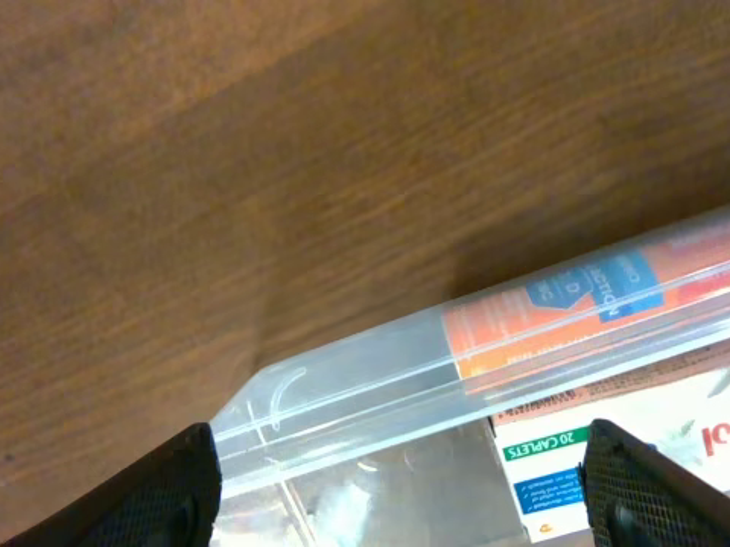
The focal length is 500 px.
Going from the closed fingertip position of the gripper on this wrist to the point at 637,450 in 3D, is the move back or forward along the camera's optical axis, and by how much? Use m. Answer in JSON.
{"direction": "back", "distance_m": 0.020}

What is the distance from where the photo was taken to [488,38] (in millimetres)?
171

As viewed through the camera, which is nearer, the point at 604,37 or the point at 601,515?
the point at 601,515

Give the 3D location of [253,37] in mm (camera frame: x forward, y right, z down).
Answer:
(181, -40, -85)

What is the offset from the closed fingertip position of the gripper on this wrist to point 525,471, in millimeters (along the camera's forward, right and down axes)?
(77, 50, 37)

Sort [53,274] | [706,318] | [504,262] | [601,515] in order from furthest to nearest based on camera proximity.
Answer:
[53,274], [504,262], [706,318], [601,515]

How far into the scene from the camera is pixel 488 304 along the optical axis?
176 mm

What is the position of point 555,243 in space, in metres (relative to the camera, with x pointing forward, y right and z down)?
(0.181, 0.072, -0.011)

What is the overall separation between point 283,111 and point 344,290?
7.1 centimetres

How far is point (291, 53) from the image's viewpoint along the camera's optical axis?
18.0cm

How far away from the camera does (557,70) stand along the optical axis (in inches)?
6.68

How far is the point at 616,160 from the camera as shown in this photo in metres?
0.173

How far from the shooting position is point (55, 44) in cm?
19.2

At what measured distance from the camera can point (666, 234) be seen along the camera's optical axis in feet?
0.550

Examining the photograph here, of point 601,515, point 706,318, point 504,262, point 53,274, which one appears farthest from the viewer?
point 53,274

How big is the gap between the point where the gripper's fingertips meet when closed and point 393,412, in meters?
0.111

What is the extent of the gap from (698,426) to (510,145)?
0.118m

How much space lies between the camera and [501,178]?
17.9cm

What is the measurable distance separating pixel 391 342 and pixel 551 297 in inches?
2.56

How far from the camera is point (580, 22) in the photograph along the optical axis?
0.166 m

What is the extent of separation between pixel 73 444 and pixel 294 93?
0.592ft

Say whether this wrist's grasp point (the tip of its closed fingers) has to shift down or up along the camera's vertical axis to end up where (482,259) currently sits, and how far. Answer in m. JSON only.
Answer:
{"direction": "up", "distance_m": 0.039}

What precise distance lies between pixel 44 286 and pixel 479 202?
0.180 m

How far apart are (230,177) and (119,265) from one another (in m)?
0.060

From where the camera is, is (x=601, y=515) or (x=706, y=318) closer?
(x=601, y=515)

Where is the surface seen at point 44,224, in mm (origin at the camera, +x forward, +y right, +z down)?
(208, -128, -20)

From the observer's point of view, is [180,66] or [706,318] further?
[180,66]
